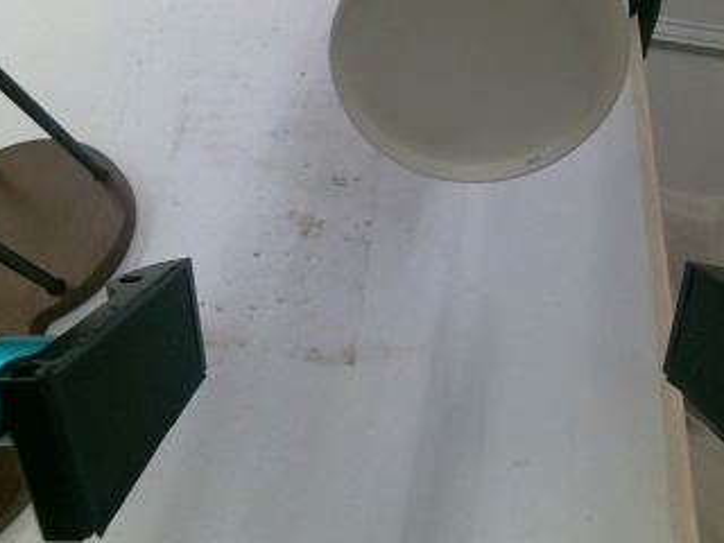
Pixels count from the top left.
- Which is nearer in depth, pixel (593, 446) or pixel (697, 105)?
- Pixel (593, 446).
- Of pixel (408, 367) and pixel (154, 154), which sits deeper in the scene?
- Pixel (154, 154).
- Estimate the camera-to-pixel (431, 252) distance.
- ~24.7 cm.
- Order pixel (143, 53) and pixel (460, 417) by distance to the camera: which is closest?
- Pixel (460, 417).
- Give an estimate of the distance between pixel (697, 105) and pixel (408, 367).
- ~111.6 cm.
